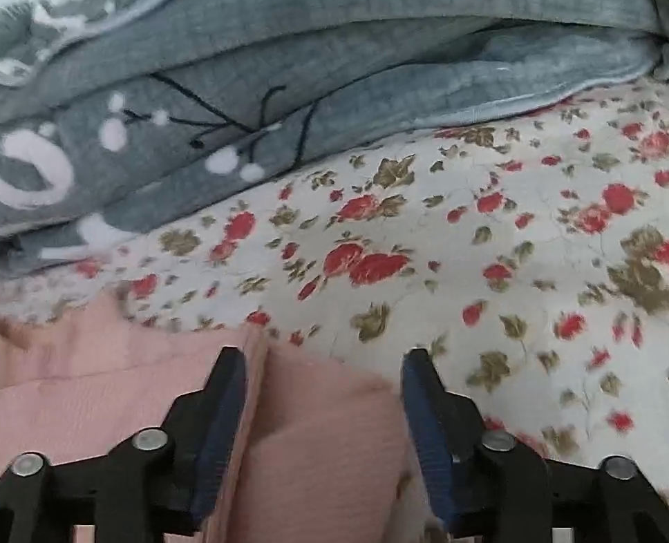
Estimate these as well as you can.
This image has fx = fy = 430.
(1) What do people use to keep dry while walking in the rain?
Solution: An umbrella or raincoat
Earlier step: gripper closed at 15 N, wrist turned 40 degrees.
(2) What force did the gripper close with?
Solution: 15 N
(3) Point [567, 238] and point [625, 294]: which one is nearer to the camera?
Solution: point [625, 294]
(4) whats closer to the camera point [35, 77] or the grey blanket near [385, 16]
Solution: grey blanket near [385, 16]
(5) Tell me how far into the scene point [216, 119] sits, measured from the camera. Give it in cm. Leave out the unit.
Solution: 23.7
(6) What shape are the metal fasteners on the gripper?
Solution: Round
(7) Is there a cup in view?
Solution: No, there is no cup in view.
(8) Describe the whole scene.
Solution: Two dark gripper fingers reach in from the bottom edge, near a folded piece of pink fabric. It lies on a white cloth printed with red flowers and green-brown leaves. A rumpled grey-blue fabric with white and black markings stretches across the top.
